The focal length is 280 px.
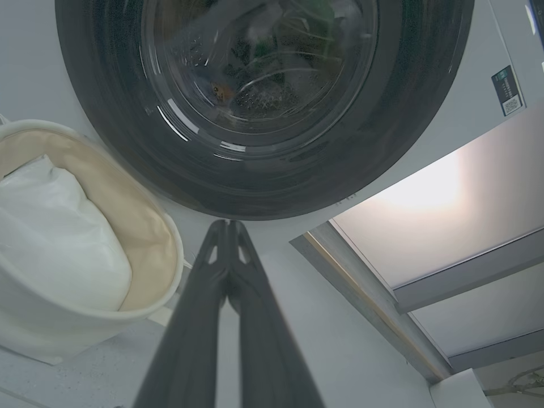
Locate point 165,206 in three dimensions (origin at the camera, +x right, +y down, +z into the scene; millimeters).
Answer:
(-204, 5, 513)

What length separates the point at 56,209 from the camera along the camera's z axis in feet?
1.35

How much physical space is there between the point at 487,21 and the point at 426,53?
78 mm

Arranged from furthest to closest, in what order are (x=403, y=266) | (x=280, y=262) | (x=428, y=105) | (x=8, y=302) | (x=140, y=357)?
(x=403, y=266) > (x=280, y=262) > (x=140, y=357) > (x=428, y=105) > (x=8, y=302)

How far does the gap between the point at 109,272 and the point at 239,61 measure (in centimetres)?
40.3

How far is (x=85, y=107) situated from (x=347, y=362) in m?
1.34

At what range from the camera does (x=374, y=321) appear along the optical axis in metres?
1.78

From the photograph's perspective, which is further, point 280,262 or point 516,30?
point 280,262

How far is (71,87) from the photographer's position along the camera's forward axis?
1.251 ft

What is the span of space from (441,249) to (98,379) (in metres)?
2.00

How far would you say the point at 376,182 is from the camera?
18.76 inches

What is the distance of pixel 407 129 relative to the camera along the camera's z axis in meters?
0.39

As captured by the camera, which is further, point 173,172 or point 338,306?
point 338,306

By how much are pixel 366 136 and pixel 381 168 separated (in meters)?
0.05

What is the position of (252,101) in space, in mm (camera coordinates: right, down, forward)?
(-32, -161, 436)

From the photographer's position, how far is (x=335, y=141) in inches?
16.38

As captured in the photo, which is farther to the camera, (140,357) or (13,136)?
(140,357)

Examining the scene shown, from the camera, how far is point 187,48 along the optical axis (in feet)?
1.29

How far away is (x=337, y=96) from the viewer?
15.82 inches

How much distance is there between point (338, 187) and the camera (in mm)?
443

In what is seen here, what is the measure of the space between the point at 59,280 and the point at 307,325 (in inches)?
37.60

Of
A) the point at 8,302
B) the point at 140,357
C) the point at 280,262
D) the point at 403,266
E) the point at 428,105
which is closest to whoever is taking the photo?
the point at 8,302

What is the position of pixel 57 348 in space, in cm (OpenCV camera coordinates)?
(-30.8, 21.0, 36.5)
